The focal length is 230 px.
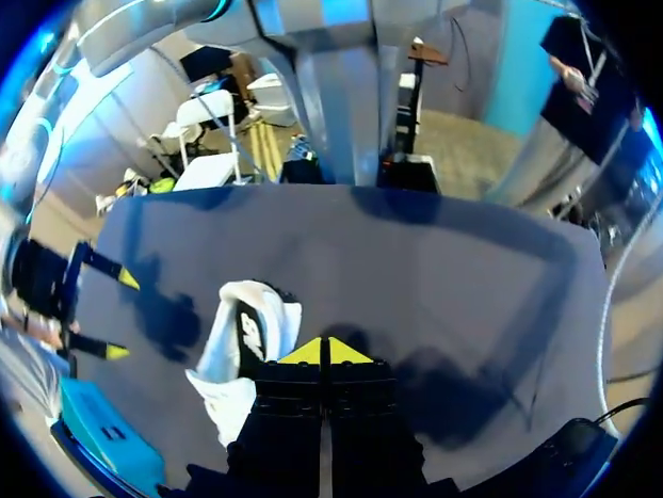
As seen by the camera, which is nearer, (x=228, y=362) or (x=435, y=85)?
(x=228, y=362)

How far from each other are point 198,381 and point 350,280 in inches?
9.77

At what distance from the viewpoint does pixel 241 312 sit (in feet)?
0.843

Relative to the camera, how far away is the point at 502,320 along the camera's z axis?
271 millimetres

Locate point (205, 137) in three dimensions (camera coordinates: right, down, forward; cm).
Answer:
(-145.1, -130.5, 207.7)

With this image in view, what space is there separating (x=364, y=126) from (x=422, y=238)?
435 millimetres

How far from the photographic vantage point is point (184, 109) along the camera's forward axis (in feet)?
2.883

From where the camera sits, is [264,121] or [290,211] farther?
[264,121]

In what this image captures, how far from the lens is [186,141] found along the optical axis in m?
1.419

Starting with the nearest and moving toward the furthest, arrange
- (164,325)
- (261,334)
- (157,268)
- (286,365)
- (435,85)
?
1. (286,365)
2. (261,334)
3. (164,325)
4. (157,268)
5. (435,85)

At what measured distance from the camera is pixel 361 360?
0.288ft

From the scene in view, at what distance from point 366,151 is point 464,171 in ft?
3.651

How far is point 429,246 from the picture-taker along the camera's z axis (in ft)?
1.129

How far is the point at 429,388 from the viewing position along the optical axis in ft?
0.821

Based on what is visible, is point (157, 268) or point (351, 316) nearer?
point (351, 316)

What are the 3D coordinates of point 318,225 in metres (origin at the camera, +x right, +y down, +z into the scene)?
(-0.023, -0.041, 0.389)

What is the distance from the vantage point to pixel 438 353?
0.271 m

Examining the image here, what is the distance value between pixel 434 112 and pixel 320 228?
215.3 cm

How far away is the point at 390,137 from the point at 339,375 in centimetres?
79.6

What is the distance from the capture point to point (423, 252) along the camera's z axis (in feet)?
1.121

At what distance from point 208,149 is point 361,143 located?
72.68 inches

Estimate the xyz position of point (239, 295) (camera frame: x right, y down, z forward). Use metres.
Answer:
(-0.101, 0.051, 0.229)

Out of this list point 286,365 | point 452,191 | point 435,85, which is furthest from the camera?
point 435,85
